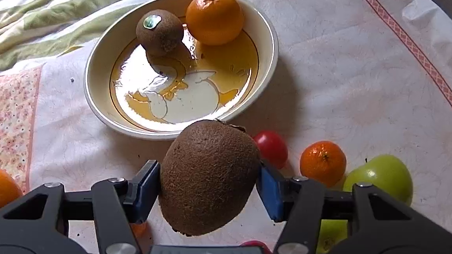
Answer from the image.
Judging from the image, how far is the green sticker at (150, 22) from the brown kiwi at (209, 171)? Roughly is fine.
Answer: 0.22 m.
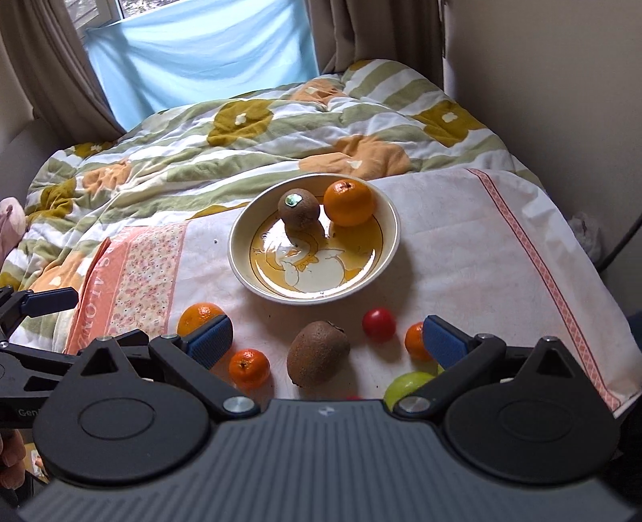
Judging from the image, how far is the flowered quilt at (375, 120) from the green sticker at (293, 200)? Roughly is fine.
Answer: 0.60 m.
